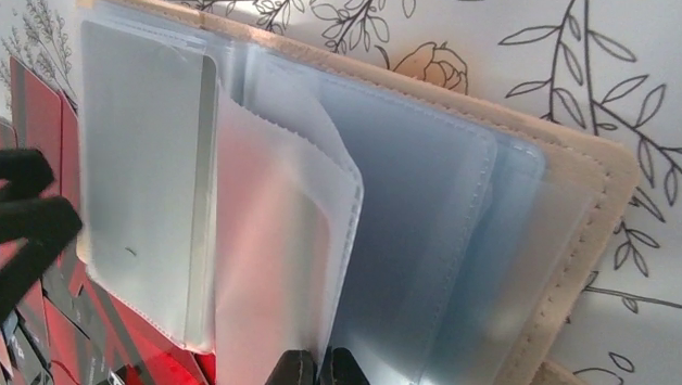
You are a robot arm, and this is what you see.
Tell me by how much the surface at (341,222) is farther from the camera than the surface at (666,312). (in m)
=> 0.021 m.
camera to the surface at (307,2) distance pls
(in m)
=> 0.102 m.
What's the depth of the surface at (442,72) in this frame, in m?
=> 0.087 m.
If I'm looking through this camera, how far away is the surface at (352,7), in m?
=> 0.095 m.
